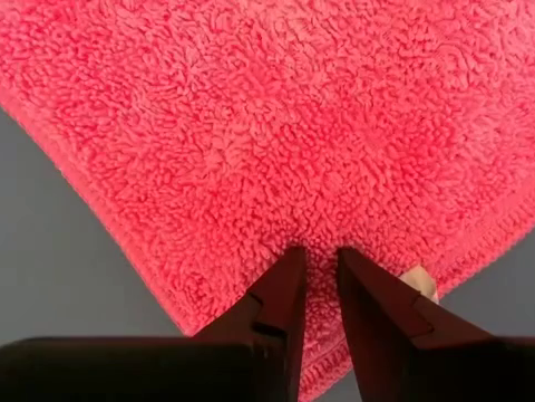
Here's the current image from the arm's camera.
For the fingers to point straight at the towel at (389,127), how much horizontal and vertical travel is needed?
Right: 0.7 inches and up: 1.6 inches.
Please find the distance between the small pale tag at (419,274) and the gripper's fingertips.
1.1 inches.
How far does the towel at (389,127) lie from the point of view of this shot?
3.8 inches.
